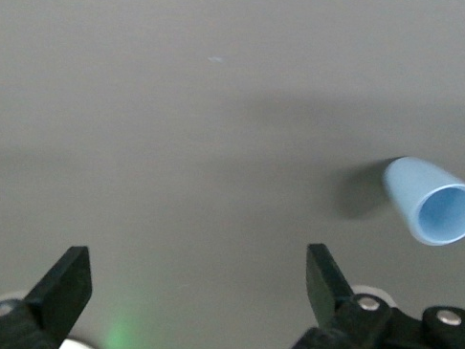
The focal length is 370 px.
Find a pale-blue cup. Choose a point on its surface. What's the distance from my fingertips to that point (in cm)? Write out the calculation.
Where the fingertips would meet: pixel (199, 268), depth ≈ 16.4 cm
Pale-blue cup: pixel (423, 193), depth ≈ 42.4 cm
Forward = object depth − fingertip depth = 42.4 − 16.4 = 26.0 cm
Right of the fingertips ≈ 24.1 cm
Down from the fingertips ≈ 1.3 cm
Distance = √(forward² + right² + down²) = √(26.0² + 24.1² + 1.3²) = 35.5 cm
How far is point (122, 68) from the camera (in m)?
0.453
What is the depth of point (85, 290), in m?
0.147
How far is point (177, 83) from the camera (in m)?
0.461
